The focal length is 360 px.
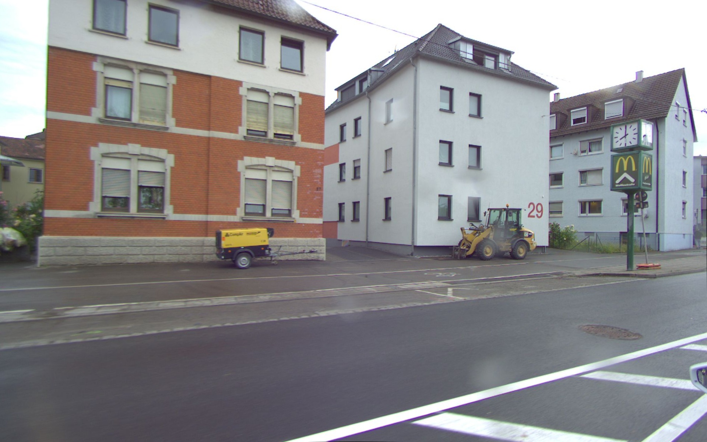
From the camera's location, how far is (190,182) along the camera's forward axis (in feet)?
46.0

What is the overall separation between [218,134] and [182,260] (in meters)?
4.93

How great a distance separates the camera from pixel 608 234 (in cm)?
3038

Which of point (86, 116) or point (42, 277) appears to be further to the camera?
point (86, 116)

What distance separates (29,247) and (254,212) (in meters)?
8.33

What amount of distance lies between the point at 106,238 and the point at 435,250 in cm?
1487

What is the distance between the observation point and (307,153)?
15933mm

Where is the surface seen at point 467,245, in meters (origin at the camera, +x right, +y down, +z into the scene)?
(5.78, 1.11, 18.91)

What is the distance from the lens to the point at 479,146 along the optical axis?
20.6m

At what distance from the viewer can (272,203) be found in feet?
50.8

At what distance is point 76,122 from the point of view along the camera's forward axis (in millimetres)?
12497

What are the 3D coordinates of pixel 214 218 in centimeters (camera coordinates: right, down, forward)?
(-561, -21, 1431)

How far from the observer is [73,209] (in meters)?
12.5

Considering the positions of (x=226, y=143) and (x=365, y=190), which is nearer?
(x=226, y=143)

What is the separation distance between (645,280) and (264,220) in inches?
530

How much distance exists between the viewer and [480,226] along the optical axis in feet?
61.7

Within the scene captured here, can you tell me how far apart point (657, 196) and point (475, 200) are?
18354 millimetres

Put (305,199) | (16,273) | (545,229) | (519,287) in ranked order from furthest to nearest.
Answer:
(545,229) > (305,199) > (16,273) > (519,287)

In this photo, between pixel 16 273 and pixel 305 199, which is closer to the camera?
pixel 16 273

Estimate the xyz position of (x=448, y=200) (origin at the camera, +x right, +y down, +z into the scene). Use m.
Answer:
(5.04, -1.23, 19.76)

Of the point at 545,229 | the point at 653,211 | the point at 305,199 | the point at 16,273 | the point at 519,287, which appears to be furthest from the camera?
the point at 653,211

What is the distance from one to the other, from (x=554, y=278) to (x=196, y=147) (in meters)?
13.7

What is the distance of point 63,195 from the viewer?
486 inches
